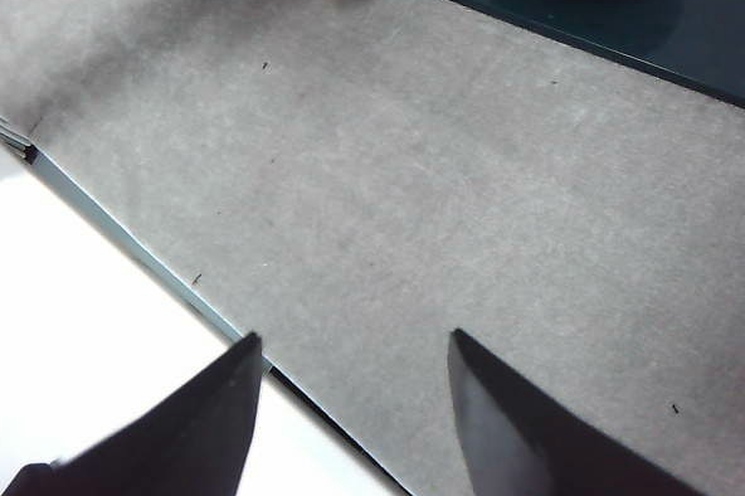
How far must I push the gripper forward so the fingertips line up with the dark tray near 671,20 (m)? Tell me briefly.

0.223 meters from the fingertips.

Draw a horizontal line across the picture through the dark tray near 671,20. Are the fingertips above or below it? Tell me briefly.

In the picture, the fingertips are below the dark tray near 671,20.

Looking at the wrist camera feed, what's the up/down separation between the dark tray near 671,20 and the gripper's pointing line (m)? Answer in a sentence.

Jog 0.058 meters up.

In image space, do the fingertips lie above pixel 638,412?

Yes.

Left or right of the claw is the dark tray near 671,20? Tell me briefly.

Right, that's it.

